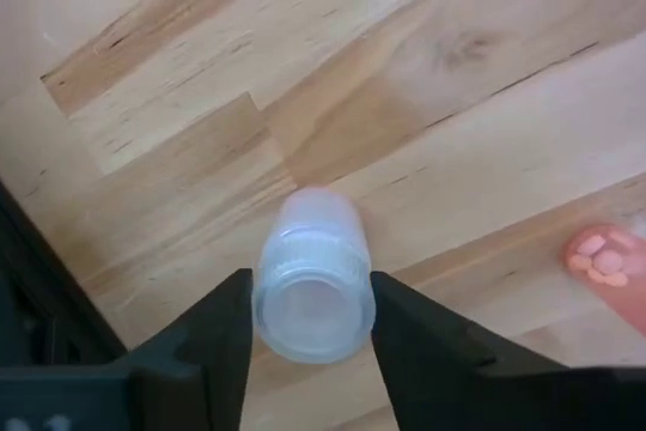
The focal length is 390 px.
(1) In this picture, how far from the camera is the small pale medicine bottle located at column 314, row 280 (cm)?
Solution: Its depth is about 9.6 cm.
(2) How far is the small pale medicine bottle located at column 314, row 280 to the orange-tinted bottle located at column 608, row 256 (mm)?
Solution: Best guess: 121 mm.
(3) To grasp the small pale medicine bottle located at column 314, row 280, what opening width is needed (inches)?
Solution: roughly 1.2 in
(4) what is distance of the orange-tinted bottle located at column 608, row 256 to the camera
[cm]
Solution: It's roughly 14.1 cm from the lens.
